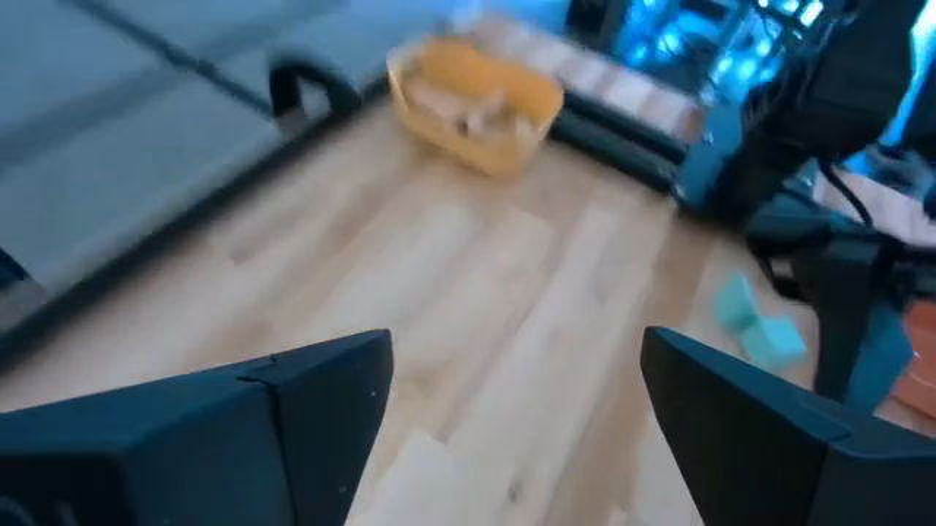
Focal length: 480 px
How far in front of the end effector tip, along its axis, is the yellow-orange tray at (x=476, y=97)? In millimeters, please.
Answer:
420 mm
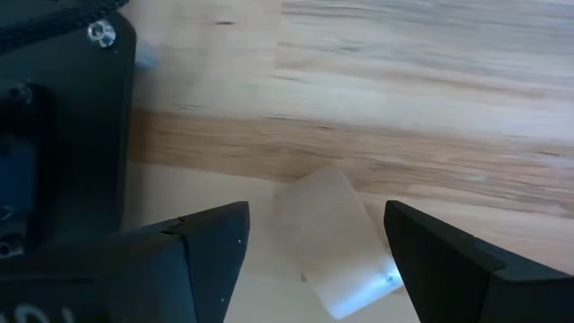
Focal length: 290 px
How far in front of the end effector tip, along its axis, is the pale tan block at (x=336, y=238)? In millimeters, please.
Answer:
7 mm
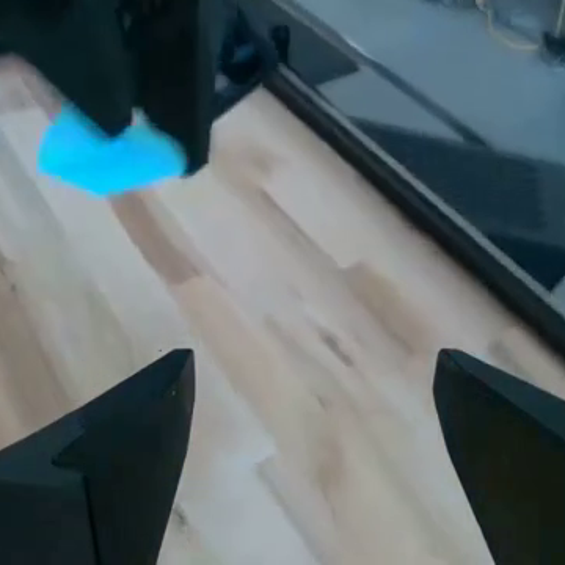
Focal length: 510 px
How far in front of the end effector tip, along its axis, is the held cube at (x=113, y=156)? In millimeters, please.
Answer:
62 mm
